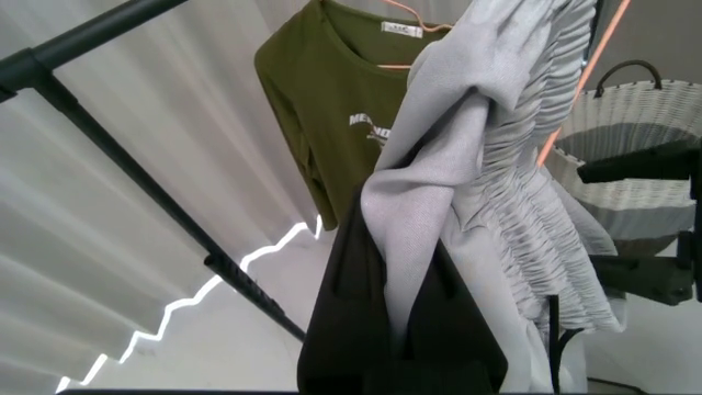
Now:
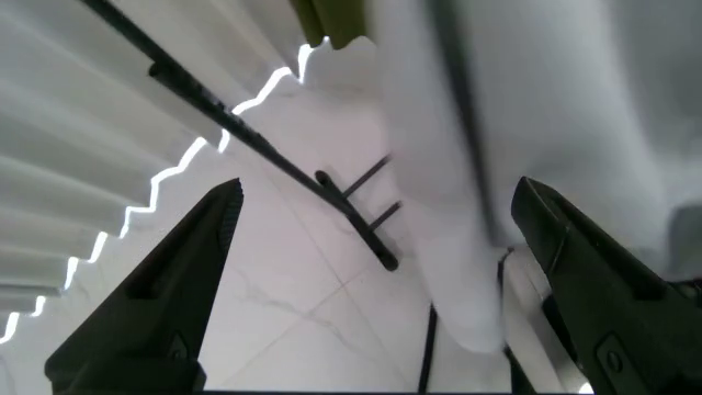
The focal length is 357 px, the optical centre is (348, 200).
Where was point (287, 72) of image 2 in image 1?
[304, 228]
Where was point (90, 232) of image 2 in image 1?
[93, 353]
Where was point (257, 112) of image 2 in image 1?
[273, 258]
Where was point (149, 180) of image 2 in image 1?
[164, 307]
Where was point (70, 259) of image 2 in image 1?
[63, 379]
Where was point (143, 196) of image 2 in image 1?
[153, 323]
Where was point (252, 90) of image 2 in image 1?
[273, 239]
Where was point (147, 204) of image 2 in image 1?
[155, 332]
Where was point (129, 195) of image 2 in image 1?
[140, 321]
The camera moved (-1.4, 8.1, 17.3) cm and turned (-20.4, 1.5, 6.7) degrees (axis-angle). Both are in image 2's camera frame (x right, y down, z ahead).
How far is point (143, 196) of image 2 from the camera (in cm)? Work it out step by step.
Match in image 1: (153, 323)
Lens distortion: small
Corrected for the turn = (153, 323) rotated by (20.4, -1.5, -6.7) degrees = (162, 213)
Disparity in x = 162 - 143 = 19 px
Pixels from centre = 162 - 348 = -186 px
Depth = (focal length * move right - pixels from centre * move ahead) / disparity = (357 * (-1.4) - (-186) * 17.3) / 19 = (-499.8 - (-3217.8)) / 19 = 2718 / 19 = 143.1 cm
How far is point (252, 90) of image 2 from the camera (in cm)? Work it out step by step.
Match in image 1: (273, 239)
Lens distortion: small
Corrected for the turn = (273, 239) rotated by (20.4, -1.5, -6.7) degrees = (259, 120)
Disparity in y = 120 - 90 = 30 px
Pixels from centre = 120 - 200 = -80 px
Depth = (focal length * move down - pixels from centre * move ahead) / disparity = (357 * 8.1 - (-80) * 17.3) / 30 = (2891.7 - (-1384)) / 30 = 4275.7 / 30 = 142.5 cm
